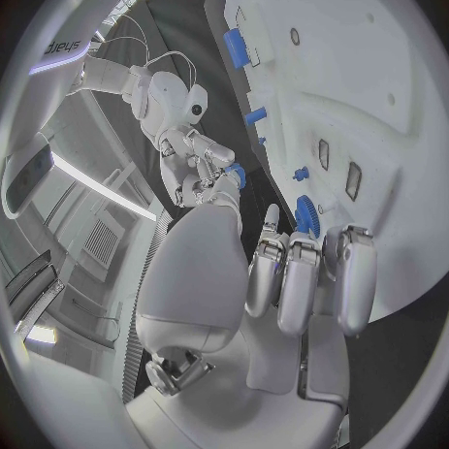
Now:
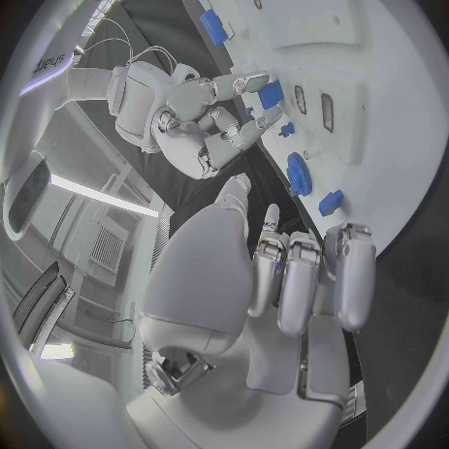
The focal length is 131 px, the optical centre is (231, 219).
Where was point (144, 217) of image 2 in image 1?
[141, 218]
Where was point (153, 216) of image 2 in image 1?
[151, 219]
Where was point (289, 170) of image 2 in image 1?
[298, 212]
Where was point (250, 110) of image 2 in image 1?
[263, 140]
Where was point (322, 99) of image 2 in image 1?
[350, 166]
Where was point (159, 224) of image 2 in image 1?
[156, 228]
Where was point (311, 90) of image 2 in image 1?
[339, 152]
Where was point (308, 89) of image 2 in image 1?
[336, 150]
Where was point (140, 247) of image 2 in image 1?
[134, 248]
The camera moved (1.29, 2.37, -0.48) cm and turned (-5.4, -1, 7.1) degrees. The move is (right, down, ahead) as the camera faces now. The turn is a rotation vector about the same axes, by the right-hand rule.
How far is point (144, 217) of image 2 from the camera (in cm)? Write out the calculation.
In image 1: (141, 218)
Lens distortion: too large to triangulate
Depth by eye ≈ 219.0 cm
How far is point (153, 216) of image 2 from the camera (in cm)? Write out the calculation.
In image 1: (151, 219)
Lens distortion: too large to triangulate
Depth by eye ≈ 207.6 cm
